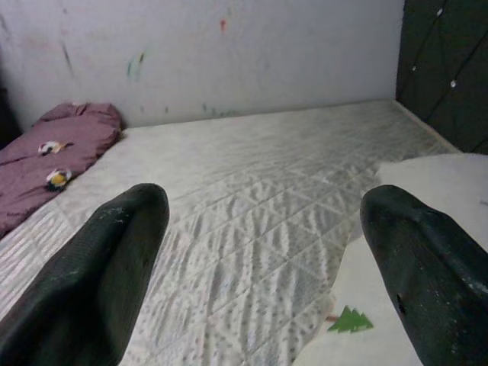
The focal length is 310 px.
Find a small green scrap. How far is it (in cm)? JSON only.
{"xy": [353, 322], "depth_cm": 35.1}
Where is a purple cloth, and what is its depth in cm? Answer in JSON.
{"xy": [24, 191], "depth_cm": 98.5}
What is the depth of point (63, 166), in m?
1.109
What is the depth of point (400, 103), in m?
1.262
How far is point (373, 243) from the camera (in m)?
0.095
